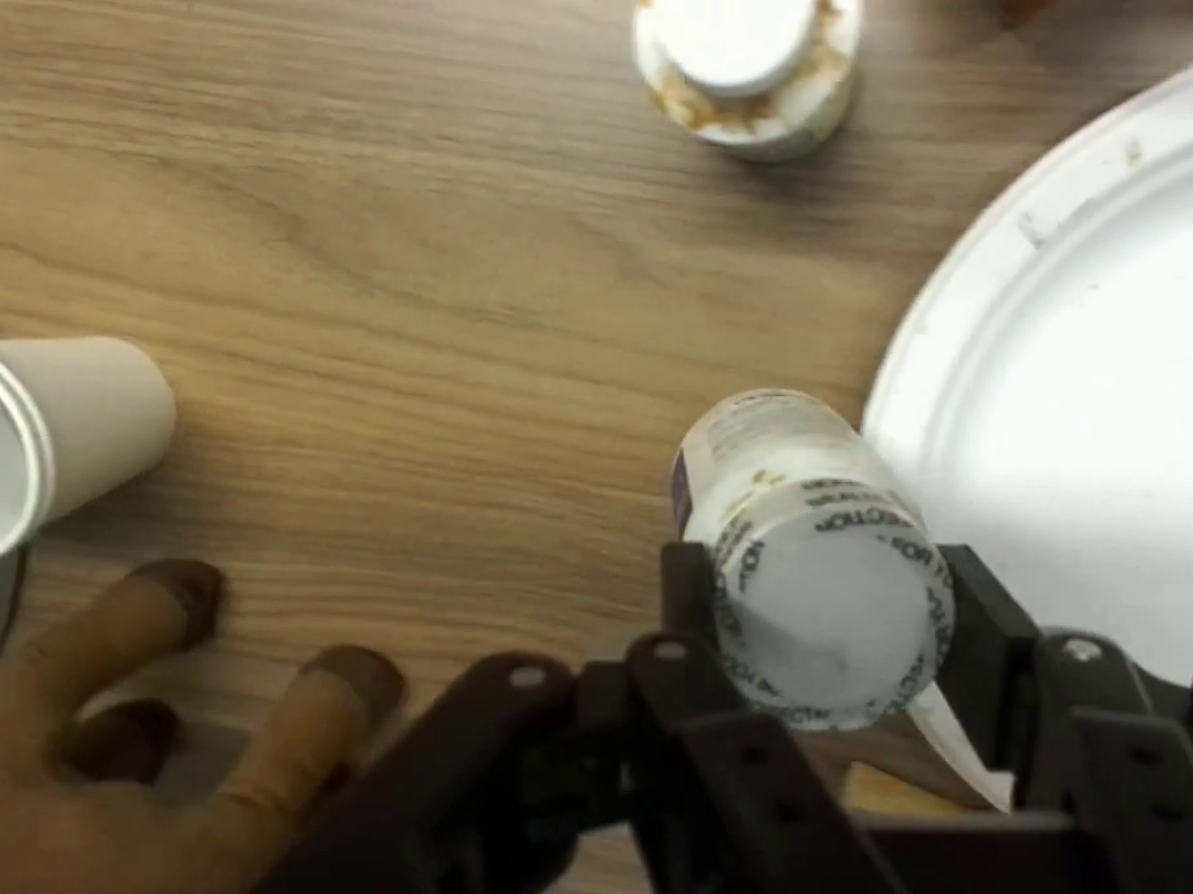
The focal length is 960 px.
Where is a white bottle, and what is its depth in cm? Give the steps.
Pixel: (836, 601)
Endpoints: (717, 588), (918, 520)
Apparent span = √((918 − 717)² + (588 − 520)²) = 212 px
Real span ≈ 3.3 cm
Depth = focal length × real span ÷ apparent span = 960 × 3.3 ÷ 212 = 14.9 cm
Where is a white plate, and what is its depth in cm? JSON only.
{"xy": [1172, 412], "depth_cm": 24.3}
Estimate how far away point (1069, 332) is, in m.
0.243
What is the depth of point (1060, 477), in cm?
25.3
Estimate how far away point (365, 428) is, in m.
0.292
